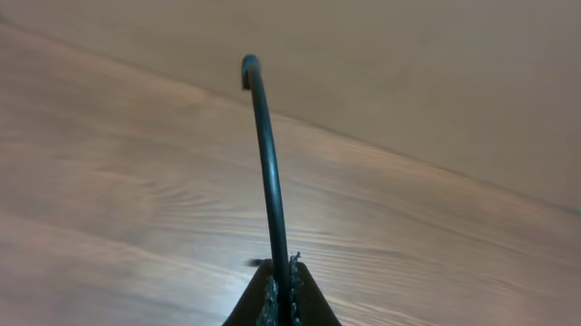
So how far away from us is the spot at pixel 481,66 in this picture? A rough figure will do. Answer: roughly 56 cm
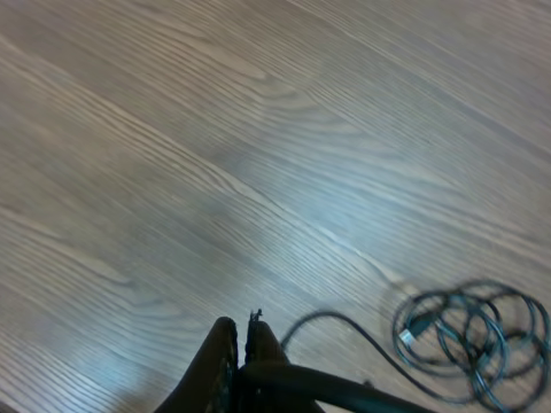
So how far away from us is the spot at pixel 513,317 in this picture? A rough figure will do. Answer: roughly 45 cm
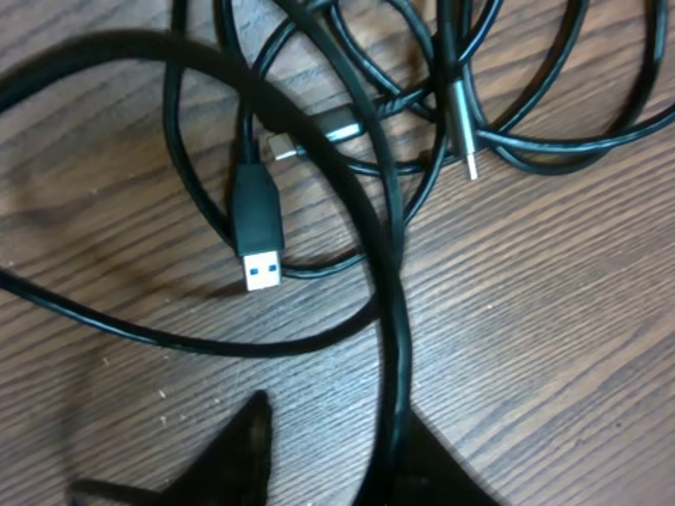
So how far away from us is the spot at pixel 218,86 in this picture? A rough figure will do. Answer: roughly 14 cm
